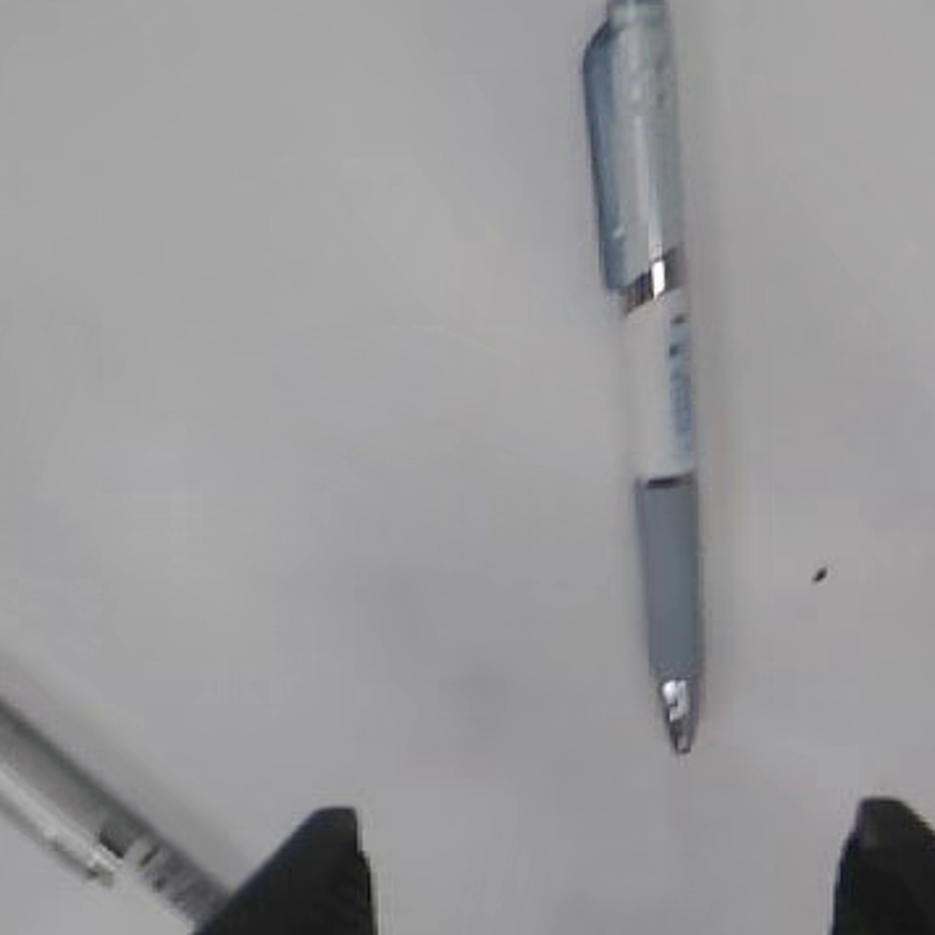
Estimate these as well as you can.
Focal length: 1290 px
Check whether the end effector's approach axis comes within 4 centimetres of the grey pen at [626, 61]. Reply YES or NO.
NO
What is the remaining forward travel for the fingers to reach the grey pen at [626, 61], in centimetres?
14.6 centimetres or so.
